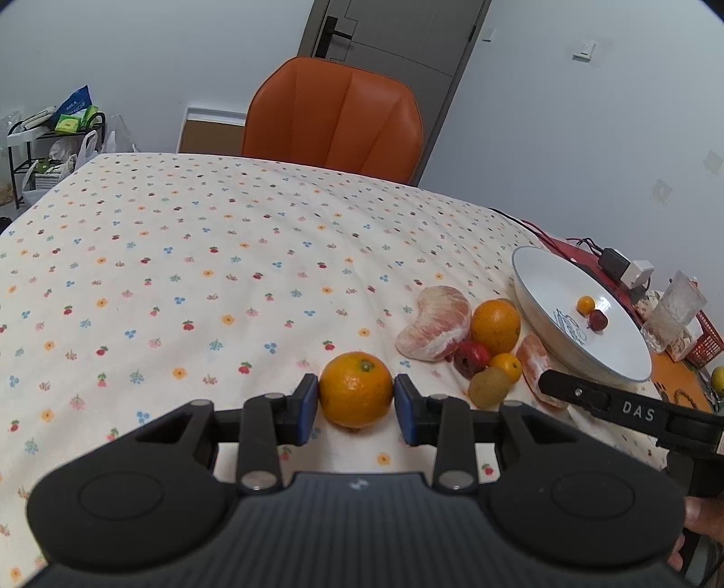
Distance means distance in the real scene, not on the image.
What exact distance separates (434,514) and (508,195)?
4.707 feet

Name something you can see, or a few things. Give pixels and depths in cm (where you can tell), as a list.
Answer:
- flowered tablecloth (203, 271): 22.8 cm
- pink pomelo segment (434, 326): 23.3 cm
- whole orange (355, 388): 14.5 cm
- orange chair (335, 113): 84.8 cm
- red basket (706, 339)
- glass (674, 311)

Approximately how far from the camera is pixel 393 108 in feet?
2.722

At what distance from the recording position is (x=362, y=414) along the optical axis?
146mm

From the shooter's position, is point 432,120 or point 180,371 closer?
point 180,371

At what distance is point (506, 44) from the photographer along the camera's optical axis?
1.165 m

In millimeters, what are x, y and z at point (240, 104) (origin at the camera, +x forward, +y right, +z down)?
(1458, -609, -1027)

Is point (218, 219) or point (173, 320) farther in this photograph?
point (218, 219)

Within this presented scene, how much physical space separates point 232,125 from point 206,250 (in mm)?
1528

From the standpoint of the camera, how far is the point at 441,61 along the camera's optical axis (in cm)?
147.8

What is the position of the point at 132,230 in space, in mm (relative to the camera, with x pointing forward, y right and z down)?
(236, -193, -61)

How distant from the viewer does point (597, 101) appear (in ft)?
2.541

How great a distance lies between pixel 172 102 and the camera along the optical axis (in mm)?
1329

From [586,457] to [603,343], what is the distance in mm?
355

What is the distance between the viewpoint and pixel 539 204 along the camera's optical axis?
1.091 meters

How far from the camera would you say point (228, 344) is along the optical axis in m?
0.187

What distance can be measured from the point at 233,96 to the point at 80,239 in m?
1.628

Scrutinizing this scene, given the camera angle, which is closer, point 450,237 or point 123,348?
point 123,348
